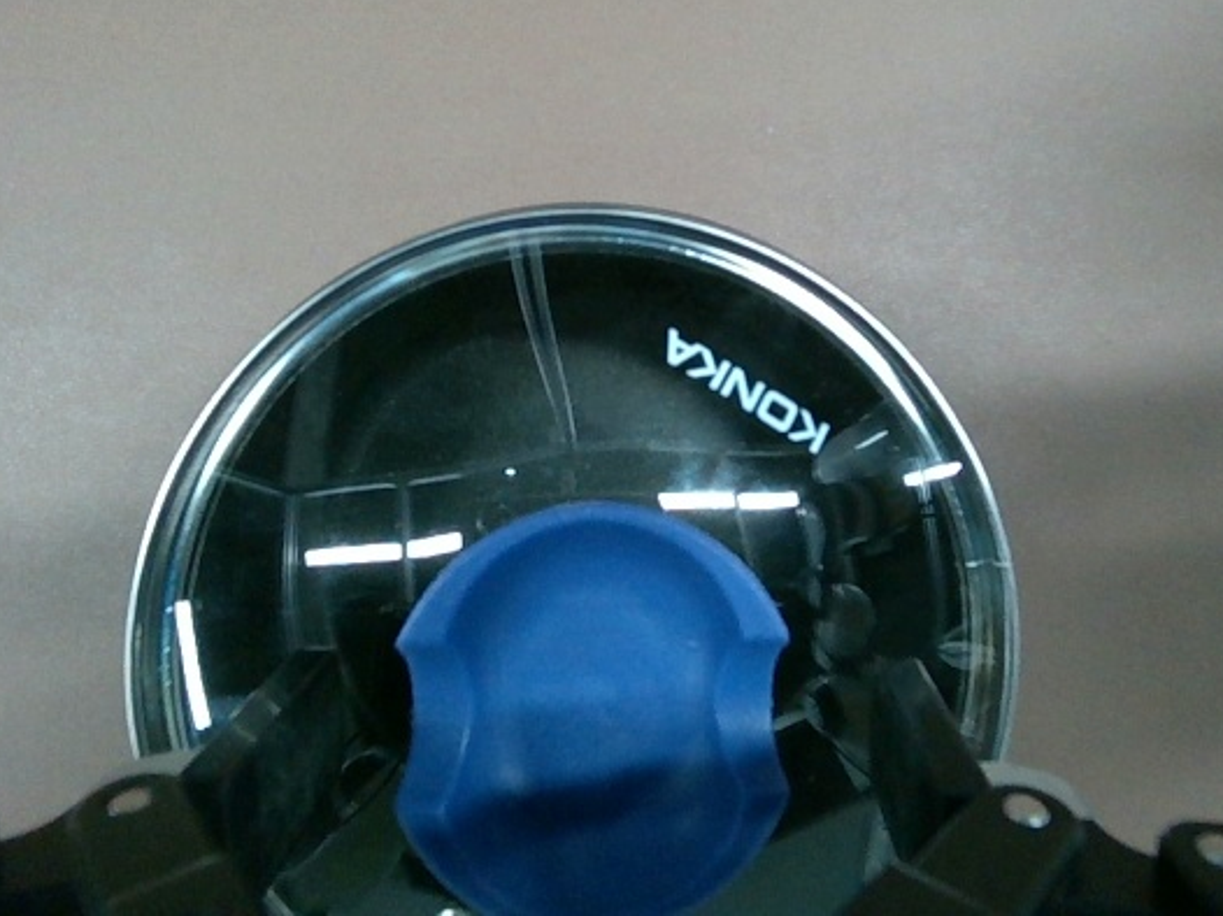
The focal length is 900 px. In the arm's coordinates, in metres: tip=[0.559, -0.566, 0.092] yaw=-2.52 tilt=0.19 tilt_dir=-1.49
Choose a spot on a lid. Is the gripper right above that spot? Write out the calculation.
Lid: at (510, 368)
Spot straight below the gripper: (608, 708)
Offset right in the picture ~ -0.019 m
Offset up in the picture ~ 0.065 m
Picture right, in the arm's axes = (cos(yaw), sin(yaw)) = (cos(-2.52), sin(-2.52)) = (-0.813, -0.582)
Picture up, in the arm's axes = (-sin(yaw), cos(yaw)) = (0.582, -0.813)
Move = offset right * picture right + offset up * picture up = -0.019 * (-0.813, -0.582) + 0.065 * (0.582, -0.813) = (0.053, -0.042) m
Goal = tip + move = (0.559, -0.566) + (0.053, -0.042) = (0.612, -0.608) m
Length of the move = sqrt(0.053**2 + (-0.042)**2) = 0.068 m
Lined up (within 0.02 m)? 0.068 >= 0.02, so no
